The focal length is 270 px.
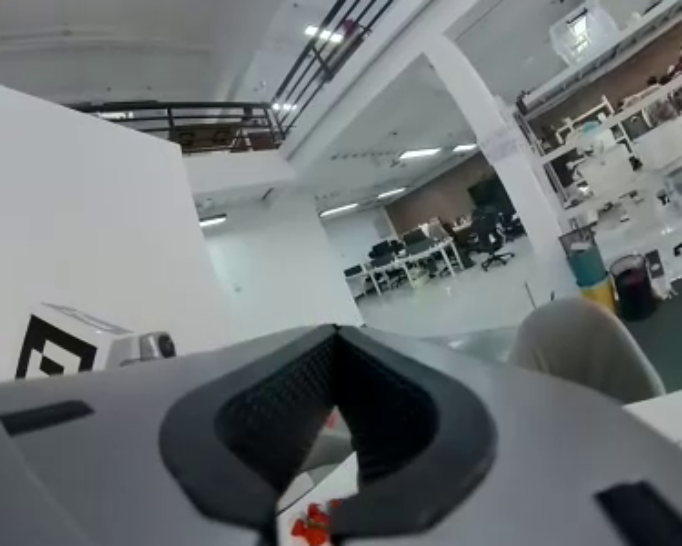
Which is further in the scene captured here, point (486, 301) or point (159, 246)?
point (486, 301)

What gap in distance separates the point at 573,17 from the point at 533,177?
1.120 meters

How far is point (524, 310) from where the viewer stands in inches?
111.40

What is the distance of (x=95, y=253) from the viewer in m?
0.930

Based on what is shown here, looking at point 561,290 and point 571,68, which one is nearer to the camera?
point 571,68

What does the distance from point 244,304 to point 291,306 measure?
78.2 cm

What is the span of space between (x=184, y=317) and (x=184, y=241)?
0.356 metres

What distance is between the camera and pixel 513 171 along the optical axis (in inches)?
63.05

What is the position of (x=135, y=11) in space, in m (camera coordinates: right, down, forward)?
(-3.432, -3.879, 2.472)

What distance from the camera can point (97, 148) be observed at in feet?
3.222

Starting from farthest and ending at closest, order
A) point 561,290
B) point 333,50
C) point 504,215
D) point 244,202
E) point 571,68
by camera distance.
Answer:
1. point 504,215
2. point 244,202
3. point 333,50
4. point 561,290
5. point 571,68

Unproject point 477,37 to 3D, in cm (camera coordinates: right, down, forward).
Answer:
(144.7, -233.1, 195.6)

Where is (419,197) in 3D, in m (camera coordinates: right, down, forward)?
(1.822, -1.692, 6.029)

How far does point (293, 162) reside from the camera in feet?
11.149

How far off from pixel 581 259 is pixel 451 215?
4.665 m

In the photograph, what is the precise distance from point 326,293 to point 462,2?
4.532 m

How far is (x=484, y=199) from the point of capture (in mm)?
5642

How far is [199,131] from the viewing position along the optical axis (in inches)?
128.25

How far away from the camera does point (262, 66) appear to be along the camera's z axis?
4.251m

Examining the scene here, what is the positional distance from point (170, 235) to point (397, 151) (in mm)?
4185

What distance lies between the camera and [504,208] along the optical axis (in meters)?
5.676

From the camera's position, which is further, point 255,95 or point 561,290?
point 255,95

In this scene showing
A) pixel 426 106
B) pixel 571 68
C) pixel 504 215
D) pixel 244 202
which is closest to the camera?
pixel 571 68
